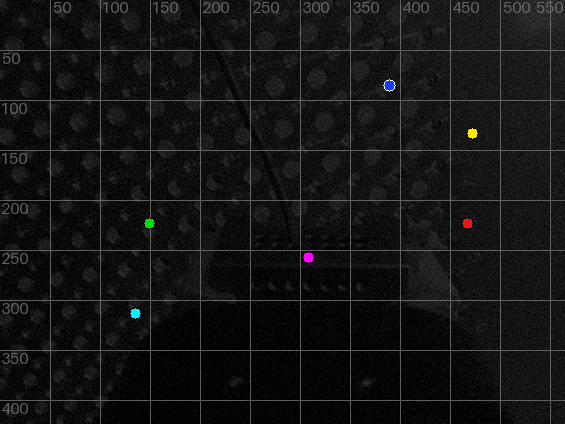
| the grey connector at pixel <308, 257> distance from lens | 0.118 m. |
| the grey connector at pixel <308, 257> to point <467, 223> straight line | 0.168 m. |
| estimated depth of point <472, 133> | 0.249 m. |
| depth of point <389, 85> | 0.248 m. |
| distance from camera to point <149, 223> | 0.285 m. |
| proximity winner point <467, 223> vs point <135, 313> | Point <467, 223>. |
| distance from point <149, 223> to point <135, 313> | 0.054 m. |
